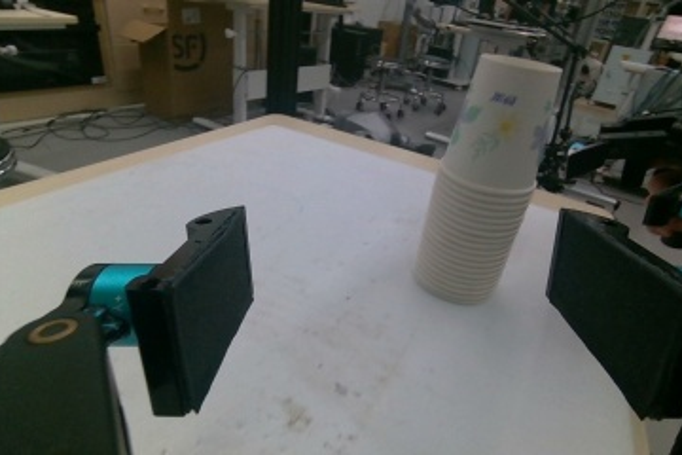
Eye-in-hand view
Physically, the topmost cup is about 3.1 in in length.
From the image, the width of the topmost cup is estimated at 2.2 in.
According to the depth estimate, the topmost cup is 10.4 in from the camera.
